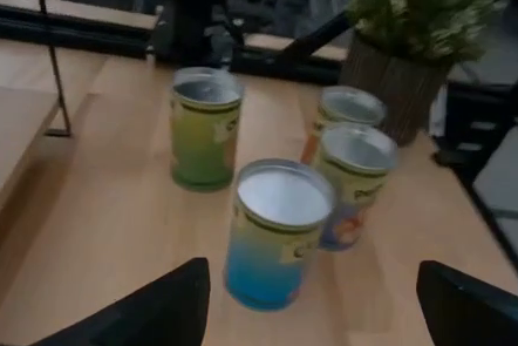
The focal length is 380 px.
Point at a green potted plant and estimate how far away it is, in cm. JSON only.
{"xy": [414, 28], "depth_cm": 40.4}
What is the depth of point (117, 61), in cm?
53.1
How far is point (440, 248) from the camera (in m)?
0.388
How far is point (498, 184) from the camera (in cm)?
210.6
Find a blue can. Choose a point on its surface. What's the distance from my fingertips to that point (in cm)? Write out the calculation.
Where the fingertips would meet: at (322, 282), depth ≈ 11.0 cm
Blue can: at (274, 235), depth ≈ 23.8 cm
Forward = object depth - fingertip depth = 23.8 - 11.0 = 12.8 cm
Right of the fingertips ≈ -1.8 cm
Down from the fingertips ≈ -0.7 cm
Straight-line distance = √(forward² + right² + down²) = √(12.8² + (-1.8)² + (-0.7)²) = 12.9 cm
